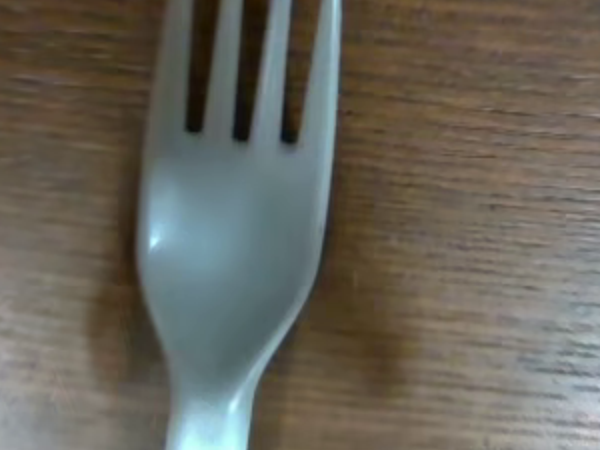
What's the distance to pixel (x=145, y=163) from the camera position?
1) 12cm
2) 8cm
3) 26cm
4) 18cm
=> 2
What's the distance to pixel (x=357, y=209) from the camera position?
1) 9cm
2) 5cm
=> 1
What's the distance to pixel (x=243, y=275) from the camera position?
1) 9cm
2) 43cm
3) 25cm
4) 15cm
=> 1
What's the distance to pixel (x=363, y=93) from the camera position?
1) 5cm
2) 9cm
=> 2
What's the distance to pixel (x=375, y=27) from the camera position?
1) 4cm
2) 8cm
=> 2
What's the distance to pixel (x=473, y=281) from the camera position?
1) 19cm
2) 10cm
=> 2
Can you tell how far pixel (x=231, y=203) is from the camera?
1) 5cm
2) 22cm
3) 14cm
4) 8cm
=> 4
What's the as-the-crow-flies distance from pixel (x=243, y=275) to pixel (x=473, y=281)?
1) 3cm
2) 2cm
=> 1
